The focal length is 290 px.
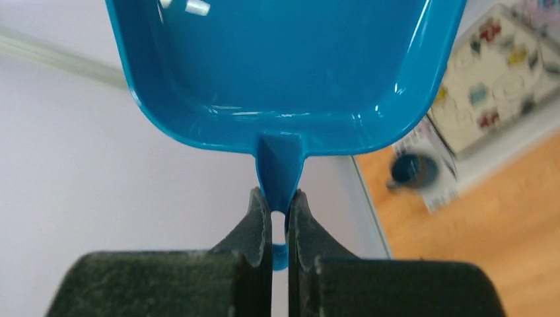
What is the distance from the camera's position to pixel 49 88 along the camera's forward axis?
0.500 metres

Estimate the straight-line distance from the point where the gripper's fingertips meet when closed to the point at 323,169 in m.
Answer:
0.641

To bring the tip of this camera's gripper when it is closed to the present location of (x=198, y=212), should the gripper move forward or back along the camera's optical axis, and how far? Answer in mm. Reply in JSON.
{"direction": "forward", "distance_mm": 372}

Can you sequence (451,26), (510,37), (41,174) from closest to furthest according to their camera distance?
(451,26) → (41,174) → (510,37)

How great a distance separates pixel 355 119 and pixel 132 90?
0.303ft

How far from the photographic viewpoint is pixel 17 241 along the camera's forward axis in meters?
0.364

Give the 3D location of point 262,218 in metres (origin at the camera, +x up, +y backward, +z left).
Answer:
(-0.020, -0.101, 0.008)

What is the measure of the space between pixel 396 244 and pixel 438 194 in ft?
0.476

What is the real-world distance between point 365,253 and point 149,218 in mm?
468

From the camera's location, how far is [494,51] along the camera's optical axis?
0.511m

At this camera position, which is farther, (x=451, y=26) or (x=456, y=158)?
(x=456, y=158)

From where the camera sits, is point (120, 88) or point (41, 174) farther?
point (120, 88)

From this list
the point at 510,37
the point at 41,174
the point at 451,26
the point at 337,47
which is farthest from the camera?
the point at 510,37

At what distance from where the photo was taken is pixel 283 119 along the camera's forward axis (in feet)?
0.426

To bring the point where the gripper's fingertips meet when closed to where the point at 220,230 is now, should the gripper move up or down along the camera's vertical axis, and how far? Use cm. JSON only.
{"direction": "down", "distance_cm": 10.9}

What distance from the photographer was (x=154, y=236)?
0.459m

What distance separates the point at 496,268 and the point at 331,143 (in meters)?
0.490

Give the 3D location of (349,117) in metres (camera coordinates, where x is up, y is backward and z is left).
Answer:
(0.020, -0.132, -0.030)

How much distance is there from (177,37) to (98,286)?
0.108m

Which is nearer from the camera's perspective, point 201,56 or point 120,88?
point 201,56

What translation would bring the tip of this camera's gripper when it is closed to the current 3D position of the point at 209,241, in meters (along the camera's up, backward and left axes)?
(-0.122, -0.347, 0.131)

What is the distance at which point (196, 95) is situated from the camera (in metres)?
0.126

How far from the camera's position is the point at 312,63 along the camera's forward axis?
0.121m

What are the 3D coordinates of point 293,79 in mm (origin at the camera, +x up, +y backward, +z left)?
(36, -125, -4)

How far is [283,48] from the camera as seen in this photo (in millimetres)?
119

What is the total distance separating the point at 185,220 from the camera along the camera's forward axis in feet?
1.645

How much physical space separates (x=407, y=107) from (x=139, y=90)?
0.104 metres
